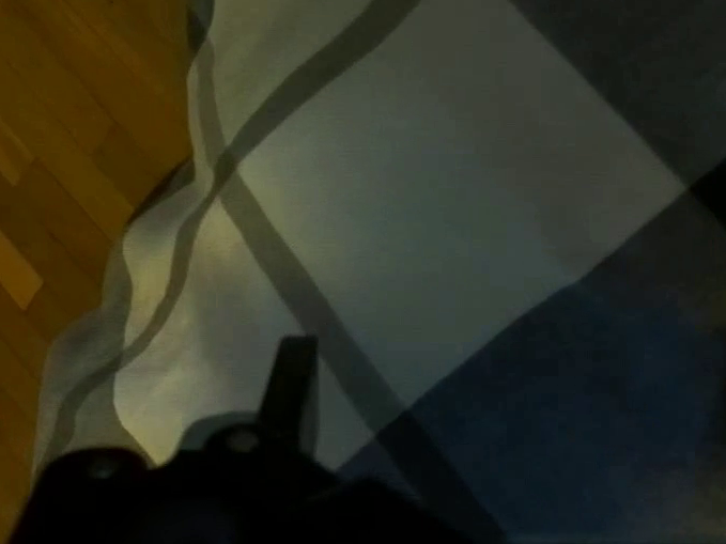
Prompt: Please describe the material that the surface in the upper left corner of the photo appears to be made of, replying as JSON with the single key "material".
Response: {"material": "wood"}

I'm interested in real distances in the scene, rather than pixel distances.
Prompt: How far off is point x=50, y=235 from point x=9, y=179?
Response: In the real scene, point x=9, y=179 and point x=50, y=235 are separated by 0.103 meters, point to point.

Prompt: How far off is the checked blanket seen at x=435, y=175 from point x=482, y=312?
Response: Taking depth into account, point x=482, y=312 and the checked blanket seen at x=435, y=175 are 0.033 meters apart.

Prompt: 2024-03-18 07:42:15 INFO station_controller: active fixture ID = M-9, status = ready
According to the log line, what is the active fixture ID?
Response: The active fixture ID is M-9.

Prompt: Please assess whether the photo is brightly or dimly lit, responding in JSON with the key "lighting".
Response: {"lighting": "dim"}

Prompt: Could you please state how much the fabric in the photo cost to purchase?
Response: The price of the fabric cannot be determined from the photo.

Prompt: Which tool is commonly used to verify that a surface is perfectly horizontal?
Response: A spirit level

